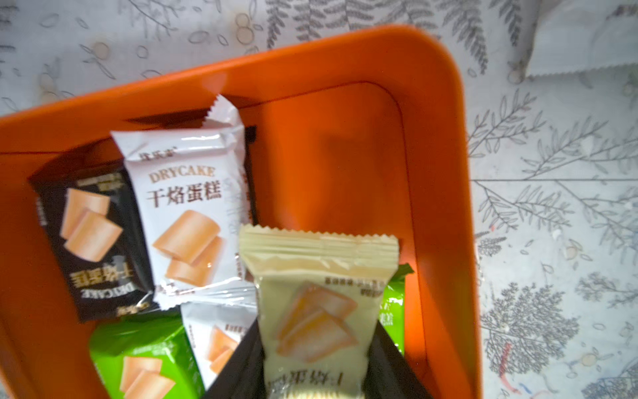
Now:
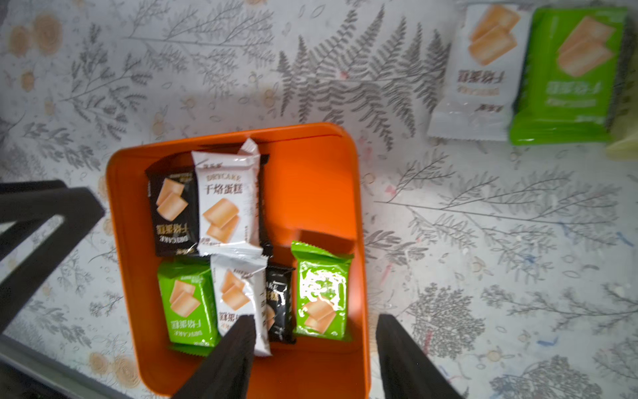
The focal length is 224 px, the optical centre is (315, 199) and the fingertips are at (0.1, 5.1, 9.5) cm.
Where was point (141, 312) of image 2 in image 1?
out of view
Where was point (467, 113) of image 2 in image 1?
[592, 24]
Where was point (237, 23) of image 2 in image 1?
out of view
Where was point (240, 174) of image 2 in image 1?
[213, 163]
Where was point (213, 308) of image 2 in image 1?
[198, 383]
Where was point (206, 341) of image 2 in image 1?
out of view
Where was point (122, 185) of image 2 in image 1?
out of view
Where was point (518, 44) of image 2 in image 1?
out of view
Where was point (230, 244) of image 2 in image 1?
[212, 286]
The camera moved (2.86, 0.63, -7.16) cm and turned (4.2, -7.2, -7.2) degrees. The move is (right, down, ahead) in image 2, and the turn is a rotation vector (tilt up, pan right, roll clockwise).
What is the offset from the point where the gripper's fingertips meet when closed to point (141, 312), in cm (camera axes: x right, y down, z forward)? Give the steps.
Same point in image 1: out of view, so can't triangulate
Depth by eye ≈ 18.5 cm
Right of the camera ≈ -14.5 cm
Down from the camera ≈ 8.7 cm
Offset = (right, down, depth) − fingertips = (-14.5, 8.7, 18.5) − (0.1, 5.1, 9.5) = (-14.6, 3.6, 9.0) cm
Between the fingers? no
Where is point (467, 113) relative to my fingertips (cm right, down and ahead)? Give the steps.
Same point in image 1: (592, 24)
Lens distortion: small
Corrected for the turn = (592, 24) rotated by (-4.2, 7.2, 7.2) degrees = (681, 61)
Parallax in x = 681 − 467 = 214 px
Pixels from centre = 681 − 315 = 366 px
Depth = (focal length × move right − pixels from centre × move ahead) ÷ parallax = (224 × 2.86 − 366 × (-7.16)) ÷ 214 = (640.64 − (-2620.56)) ÷ 214 = 3261.2 ÷ 214 = 15.2 cm
Right of the camera ≈ 10.3 cm
Down from the camera ≈ -5.4 cm
Offset = (right, down, depth) − fingertips = (10.3, -5.4, 15.2) − (0.1, 5.1, 9.5) = (10.2, -10.5, 5.7) cm
Between the fingers? no
